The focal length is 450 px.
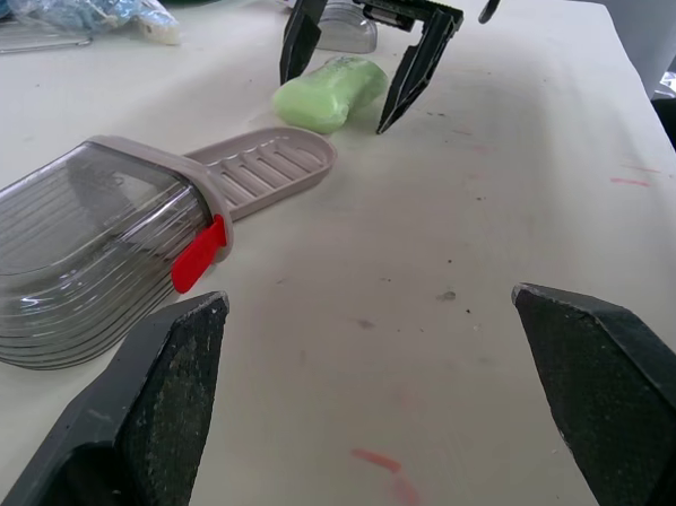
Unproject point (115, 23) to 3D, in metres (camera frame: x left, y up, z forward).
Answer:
(0.197, 0.204, 0.391)

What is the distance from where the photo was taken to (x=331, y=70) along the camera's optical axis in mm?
283

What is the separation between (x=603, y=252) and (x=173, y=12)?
0.471 meters

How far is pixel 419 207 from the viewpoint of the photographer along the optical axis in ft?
0.725

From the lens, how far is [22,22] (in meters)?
0.387

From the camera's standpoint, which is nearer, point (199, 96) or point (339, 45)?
point (199, 96)

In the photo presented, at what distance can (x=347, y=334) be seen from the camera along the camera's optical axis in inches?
6.20

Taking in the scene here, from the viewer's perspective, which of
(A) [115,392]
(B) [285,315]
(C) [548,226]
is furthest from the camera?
(C) [548,226]

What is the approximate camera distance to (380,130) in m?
0.275

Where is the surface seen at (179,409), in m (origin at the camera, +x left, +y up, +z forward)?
(0.025, -0.025, 0.070)

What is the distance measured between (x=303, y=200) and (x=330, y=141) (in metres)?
0.064

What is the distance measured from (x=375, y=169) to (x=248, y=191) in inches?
2.81

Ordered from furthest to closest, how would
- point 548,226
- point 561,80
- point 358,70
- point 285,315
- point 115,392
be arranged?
point 561,80 > point 358,70 > point 548,226 > point 285,315 > point 115,392

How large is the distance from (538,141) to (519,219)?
3.76 inches

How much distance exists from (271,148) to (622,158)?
8.44 inches

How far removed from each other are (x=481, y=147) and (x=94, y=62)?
0.308 metres

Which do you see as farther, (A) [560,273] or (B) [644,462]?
(A) [560,273]

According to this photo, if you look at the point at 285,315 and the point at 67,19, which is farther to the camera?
the point at 67,19

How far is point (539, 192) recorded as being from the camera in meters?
0.238

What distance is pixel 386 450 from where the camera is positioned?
12.6 centimetres

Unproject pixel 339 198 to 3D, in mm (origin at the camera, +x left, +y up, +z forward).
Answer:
(-1, 27, 224)

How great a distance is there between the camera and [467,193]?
23.2 centimetres

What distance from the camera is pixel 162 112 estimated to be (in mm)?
287
